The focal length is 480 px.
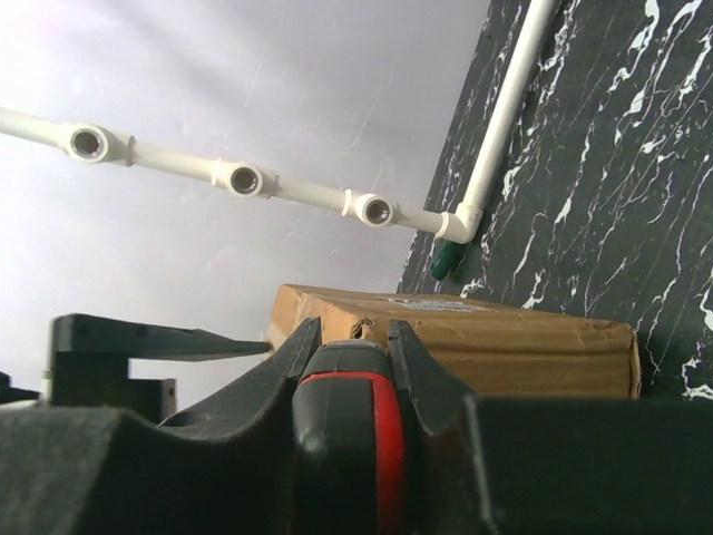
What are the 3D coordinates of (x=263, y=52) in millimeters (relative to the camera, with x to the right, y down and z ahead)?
(-146, -337, 768)

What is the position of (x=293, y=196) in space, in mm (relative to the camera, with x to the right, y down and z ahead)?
(-70, -79, 550)

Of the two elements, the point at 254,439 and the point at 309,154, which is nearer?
the point at 254,439

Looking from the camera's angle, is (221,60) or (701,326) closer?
(701,326)

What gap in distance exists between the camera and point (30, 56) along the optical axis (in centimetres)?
72.6

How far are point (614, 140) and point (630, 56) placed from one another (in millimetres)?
78

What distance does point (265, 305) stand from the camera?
0.900 metres

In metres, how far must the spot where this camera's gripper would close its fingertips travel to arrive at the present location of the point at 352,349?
0.034

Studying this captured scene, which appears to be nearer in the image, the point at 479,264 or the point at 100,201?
the point at 479,264

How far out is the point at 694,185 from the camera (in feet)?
1.050

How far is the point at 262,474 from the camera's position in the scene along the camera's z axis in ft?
0.230

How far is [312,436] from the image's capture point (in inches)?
3.35

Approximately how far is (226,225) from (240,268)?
79mm

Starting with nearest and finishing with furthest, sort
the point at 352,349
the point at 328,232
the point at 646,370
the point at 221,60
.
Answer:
the point at 352,349 → the point at 646,370 → the point at 221,60 → the point at 328,232

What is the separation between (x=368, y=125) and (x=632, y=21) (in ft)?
1.535

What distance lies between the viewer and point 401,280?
0.867 meters

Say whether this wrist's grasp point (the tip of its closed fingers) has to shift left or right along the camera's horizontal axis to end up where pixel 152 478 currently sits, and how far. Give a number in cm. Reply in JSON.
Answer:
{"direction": "left", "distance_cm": 1.8}

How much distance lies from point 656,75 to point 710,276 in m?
0.182

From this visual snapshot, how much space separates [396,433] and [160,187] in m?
0.811

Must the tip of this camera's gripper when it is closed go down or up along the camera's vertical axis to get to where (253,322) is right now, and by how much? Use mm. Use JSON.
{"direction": "down", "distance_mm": 84}

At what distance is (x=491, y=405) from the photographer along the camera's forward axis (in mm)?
37

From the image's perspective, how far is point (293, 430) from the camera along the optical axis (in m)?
0.091

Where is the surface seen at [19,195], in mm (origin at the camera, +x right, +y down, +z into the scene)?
(-531, -113, 784)

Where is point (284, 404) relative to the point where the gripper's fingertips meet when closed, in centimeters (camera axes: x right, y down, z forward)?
(-1.3, 0.5, -6.2)

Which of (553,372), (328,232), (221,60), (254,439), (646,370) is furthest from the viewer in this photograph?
(328,232)

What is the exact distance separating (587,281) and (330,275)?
21.90 inches

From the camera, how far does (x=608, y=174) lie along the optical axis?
40.4 centimetres
